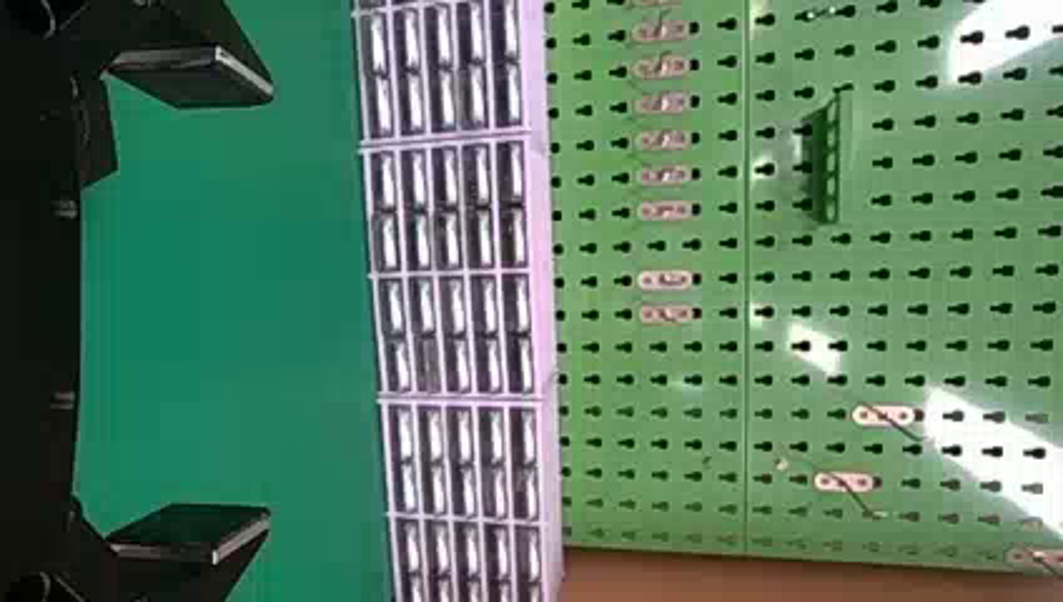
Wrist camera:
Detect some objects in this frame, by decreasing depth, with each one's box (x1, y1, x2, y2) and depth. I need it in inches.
- green metal pegboard: [549, 0, 1063, 569]; 29.7 in
- green metal bracket: [800, 88, 857, 226]; 27.2 in

